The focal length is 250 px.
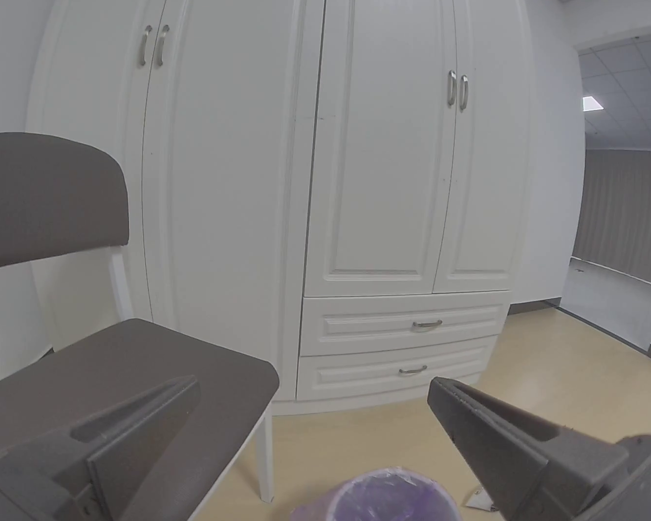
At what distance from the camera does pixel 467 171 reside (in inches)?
26.33

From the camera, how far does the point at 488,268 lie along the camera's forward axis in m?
0.78

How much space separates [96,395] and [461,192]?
3.005 ft

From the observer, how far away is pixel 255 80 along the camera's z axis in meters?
0.48

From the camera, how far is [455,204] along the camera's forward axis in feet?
2.25

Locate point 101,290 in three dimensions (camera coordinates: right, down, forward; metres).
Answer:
(-0.583, 0.080, 0.516)

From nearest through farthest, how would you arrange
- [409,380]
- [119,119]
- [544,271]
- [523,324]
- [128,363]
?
[128,363] → [119,119] → [409,380] → [523,324] → [544,271]

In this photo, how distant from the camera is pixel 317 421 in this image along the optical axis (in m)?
0.76

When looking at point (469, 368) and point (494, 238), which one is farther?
point (469, 368)

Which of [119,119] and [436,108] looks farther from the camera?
[436,108]

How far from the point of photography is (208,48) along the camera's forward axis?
436mm

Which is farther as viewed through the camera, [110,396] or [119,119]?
[119,119]

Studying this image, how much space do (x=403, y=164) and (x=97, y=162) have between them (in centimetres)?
68.9

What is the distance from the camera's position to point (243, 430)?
0.26 meters

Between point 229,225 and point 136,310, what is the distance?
35.0 centimetres

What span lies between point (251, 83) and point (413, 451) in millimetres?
1098

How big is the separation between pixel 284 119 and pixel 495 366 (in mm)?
1396

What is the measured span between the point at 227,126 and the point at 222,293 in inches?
15.76

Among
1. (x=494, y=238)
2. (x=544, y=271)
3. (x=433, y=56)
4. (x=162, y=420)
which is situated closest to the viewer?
(x=162, y=420)

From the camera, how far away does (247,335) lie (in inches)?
25.44

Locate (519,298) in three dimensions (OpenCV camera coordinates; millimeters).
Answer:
(1501, 298, 1678)

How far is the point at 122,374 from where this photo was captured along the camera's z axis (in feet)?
0.95

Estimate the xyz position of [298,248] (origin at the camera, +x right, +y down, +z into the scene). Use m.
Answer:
(-0.065, -0.029, 0.615)
